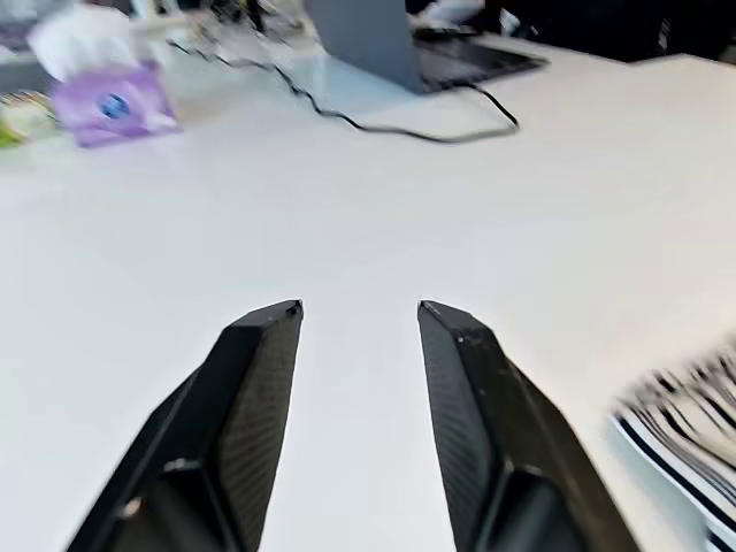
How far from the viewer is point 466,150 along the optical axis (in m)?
0.363

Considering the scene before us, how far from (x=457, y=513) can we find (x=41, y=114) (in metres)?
0.588

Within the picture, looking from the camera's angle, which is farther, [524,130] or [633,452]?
[524,130]

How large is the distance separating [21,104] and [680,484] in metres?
0.668

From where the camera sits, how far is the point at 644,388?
0.162 metres

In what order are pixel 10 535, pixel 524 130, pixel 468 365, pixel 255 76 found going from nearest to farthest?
pixel 468 365, pixel 10 535, pixel 524 130, pixel 255 76

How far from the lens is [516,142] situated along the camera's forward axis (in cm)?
37.2

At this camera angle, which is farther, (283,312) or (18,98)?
(18,98)

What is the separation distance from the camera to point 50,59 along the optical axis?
37.1 centimetres

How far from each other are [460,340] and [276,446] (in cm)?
4.5

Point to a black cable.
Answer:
(412, 135)

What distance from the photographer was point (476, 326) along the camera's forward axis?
0.074 meters

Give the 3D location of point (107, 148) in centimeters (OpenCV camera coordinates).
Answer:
(-29.7, -16.6, 39.4)

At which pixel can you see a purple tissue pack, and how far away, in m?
(104, 101), 0.388 m

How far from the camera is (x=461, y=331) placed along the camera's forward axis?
72 millimetres

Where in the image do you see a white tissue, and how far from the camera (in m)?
[71, 40], 0.372 m

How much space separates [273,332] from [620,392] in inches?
6.65

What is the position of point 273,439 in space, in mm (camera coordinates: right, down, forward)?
(-20, 30, 73)

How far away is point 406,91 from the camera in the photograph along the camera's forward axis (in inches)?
19.42

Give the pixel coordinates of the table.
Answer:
[344,219]

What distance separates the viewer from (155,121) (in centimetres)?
42.1
